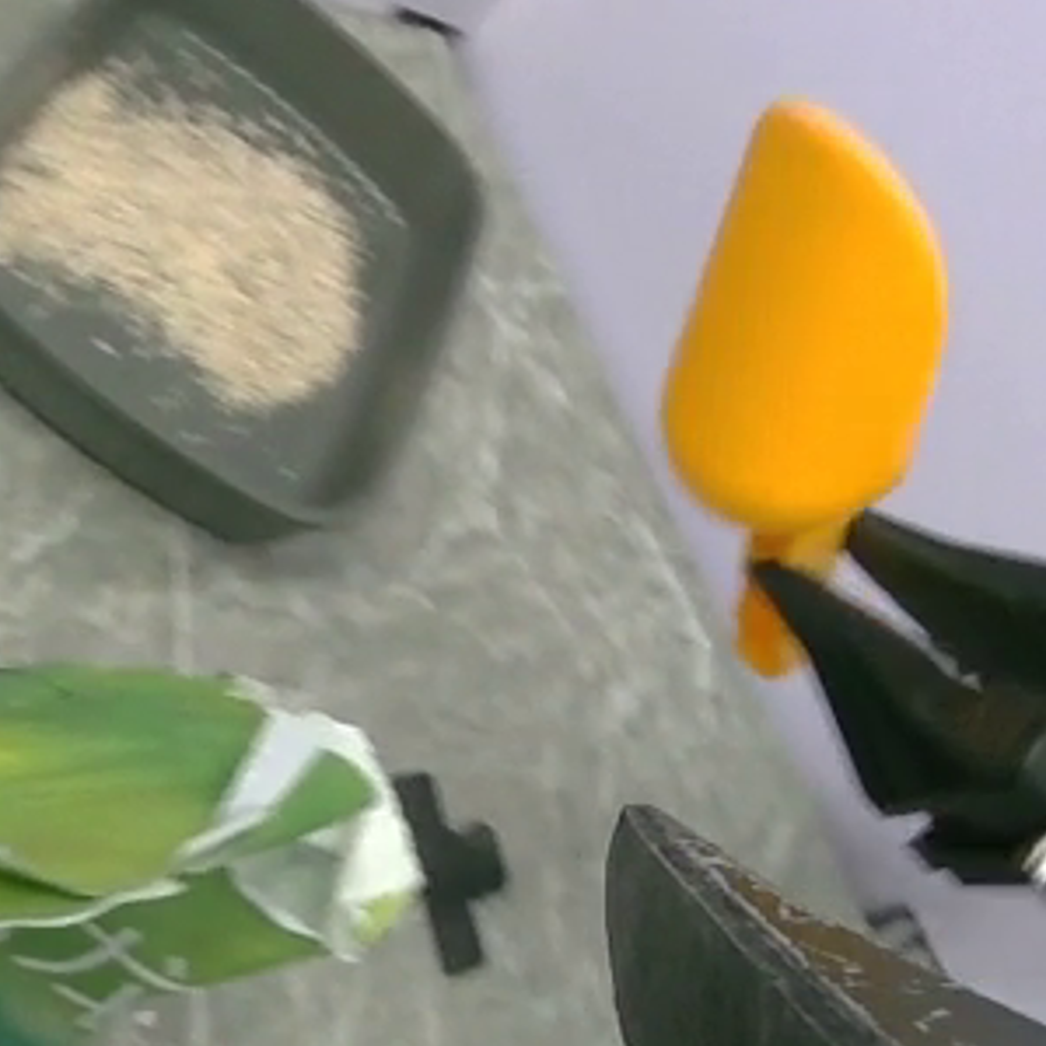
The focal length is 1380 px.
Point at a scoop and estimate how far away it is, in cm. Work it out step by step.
Position in the image: (802, 369)
Endpoints: (692, 305), (927, 385)
Span in the image = sqrt((927 - 692)**2 + (385 - 305)**2) = 248 px
True span ~ 5.4 cm
Distance from the camera = focal length * true span / span in the image = 1380 * 5.4 / 248 = 30.0 cm
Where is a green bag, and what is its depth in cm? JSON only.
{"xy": [166, 830], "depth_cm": 26.8}
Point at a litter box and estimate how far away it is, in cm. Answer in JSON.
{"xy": [187, 15], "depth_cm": 80.3}
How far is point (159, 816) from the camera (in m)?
0.27
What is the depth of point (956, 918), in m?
0.89
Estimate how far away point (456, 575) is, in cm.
77.8
